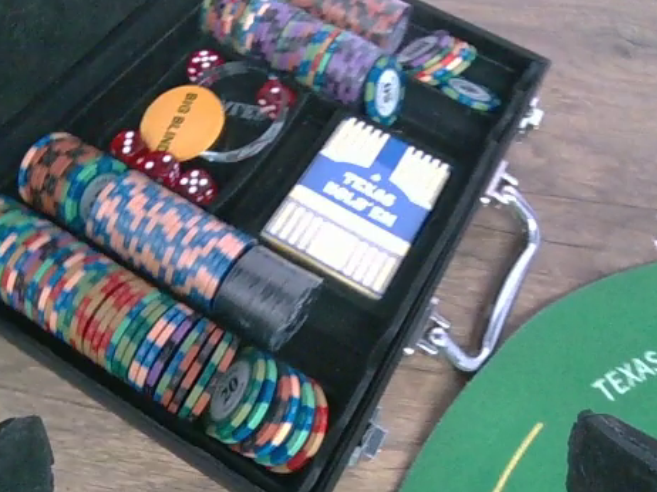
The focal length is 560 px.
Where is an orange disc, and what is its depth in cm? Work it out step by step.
Position in the image: (181, 124)
Edge pixels: (157, 148), (212, 93)
Span in pixels = sqrt((212 - 157)**2 + (148 - 93)**2) = 78 px
True span ~ 4.4 cm
Depth = focal length * true span / span in pixels = 560 * 4.4 / 78 = 31.6 cm
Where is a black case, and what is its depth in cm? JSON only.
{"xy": [13, 22], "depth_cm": 25.2}
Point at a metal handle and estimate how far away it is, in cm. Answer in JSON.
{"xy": [504, 195], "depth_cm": 29.4}
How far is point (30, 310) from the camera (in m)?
0.233
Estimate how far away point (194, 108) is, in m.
0.310
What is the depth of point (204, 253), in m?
0.241
